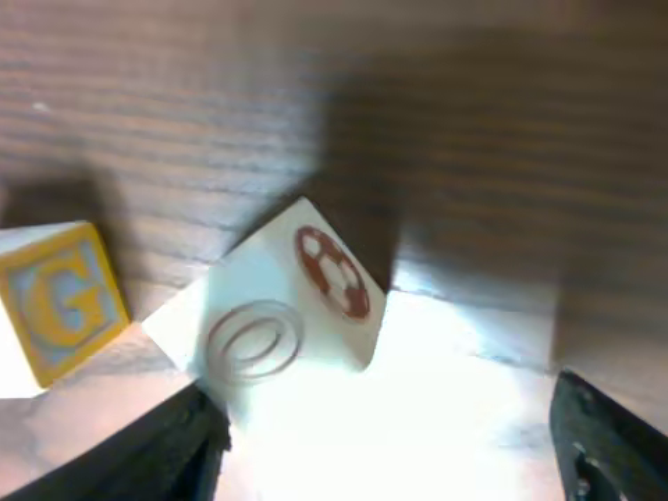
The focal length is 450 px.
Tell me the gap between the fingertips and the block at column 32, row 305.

7.6 cm

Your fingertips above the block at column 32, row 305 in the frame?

no

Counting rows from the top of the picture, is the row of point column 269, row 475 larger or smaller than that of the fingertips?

larger

